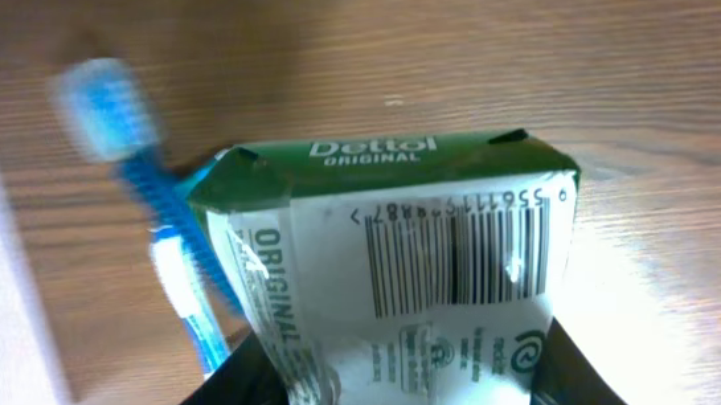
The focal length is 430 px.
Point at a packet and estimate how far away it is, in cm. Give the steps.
Position in the image: (390, 237)
Edges: (226, 274), (564, 267)
Size in the image = sqrt((564 - 226)^2 + (274 - 267)^2) = 338 px
Physical size: about 4.8 cm
Depth = focal length * physical size / size in the image = 430 * 4.8 / 338 = 6.1 cm
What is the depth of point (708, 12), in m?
0.174
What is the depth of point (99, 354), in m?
0.206
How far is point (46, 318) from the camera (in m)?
0.200
